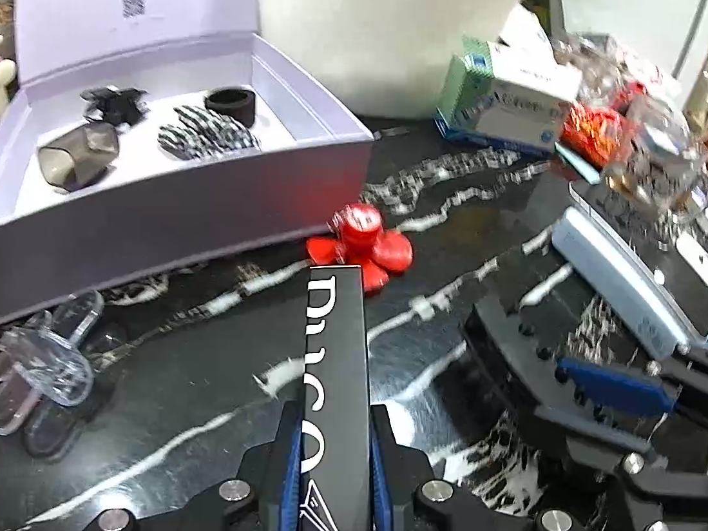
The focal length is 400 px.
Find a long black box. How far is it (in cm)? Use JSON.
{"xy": [334, 427], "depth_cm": 10.3}
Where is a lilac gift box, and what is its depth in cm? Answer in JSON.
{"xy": [138, 5], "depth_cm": 23.3}
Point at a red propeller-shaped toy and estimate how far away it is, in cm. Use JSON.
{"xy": [363, 244], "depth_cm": 19.1}
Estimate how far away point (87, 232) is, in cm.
15.2
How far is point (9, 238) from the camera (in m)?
0.130
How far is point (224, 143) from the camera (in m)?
0.222
